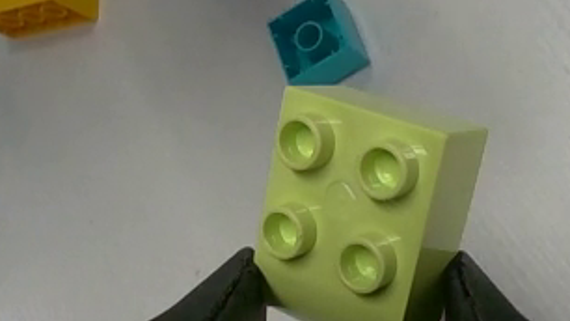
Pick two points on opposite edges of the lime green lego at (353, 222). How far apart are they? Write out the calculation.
True size ≈ 3.5 cm
Opposite edges: (266, 199), (457, 250)
Apparent size = √((457 − 266)² + (250 − 199)²) = 198 px
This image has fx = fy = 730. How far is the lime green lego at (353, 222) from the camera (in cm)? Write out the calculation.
Distance from the camera = focal length × true size ÷ apparent size = 730 × 3.5 ÷ 198 = 12.9 cm
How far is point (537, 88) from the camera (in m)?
0.29
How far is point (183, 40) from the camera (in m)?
0.36
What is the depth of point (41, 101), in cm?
39.9
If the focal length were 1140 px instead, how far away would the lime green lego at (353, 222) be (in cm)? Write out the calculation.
Distance from the camera = focal length × true size ÷ apparent size = 1140 × 3.5 ÷ 198 = 20.2 cm
